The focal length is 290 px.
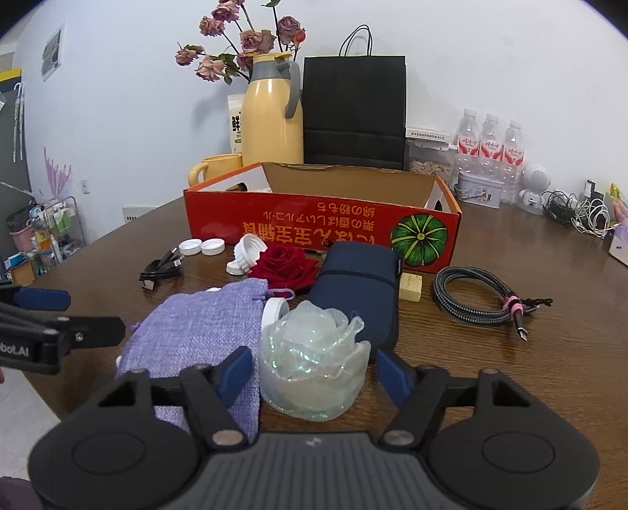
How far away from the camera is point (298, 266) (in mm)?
254

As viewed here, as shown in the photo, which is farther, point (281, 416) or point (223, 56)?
point (223, 56)

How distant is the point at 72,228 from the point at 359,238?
1936 millimetres

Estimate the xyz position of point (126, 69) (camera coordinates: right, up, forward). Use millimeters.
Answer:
(-798, 908, 788)

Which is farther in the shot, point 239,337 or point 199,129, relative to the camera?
point 199,129

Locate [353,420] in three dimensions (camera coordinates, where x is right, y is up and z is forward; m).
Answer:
(0.023, -0.080, 0.157)

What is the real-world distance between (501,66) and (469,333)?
2.447 ft

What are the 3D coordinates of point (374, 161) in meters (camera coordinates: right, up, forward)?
(0.140, 0.289, 0.638)

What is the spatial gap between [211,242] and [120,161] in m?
1.149

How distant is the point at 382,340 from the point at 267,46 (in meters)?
0.678

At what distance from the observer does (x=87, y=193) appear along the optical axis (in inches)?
48.12

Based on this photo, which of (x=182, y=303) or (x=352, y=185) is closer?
(x=182, y=303)

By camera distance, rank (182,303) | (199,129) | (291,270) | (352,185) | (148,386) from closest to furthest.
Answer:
1. (148,386)
2. (182,303)
3. (291,270)
4. (352,185)
5. (199,129)

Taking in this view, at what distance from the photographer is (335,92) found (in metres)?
0.592

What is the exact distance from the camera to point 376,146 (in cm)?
62.0

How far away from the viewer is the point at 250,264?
276 millimetres

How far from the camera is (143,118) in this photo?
0.896 meters

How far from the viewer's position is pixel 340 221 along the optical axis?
0.983 feet

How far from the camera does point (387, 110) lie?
56.6 centimetres

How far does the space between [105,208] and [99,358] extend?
1.467 m

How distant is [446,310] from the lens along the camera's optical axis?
0.776 ft

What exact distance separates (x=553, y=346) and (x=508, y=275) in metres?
0.130

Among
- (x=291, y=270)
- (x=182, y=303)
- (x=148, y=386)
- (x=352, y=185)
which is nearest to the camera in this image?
(x=148, y=386)
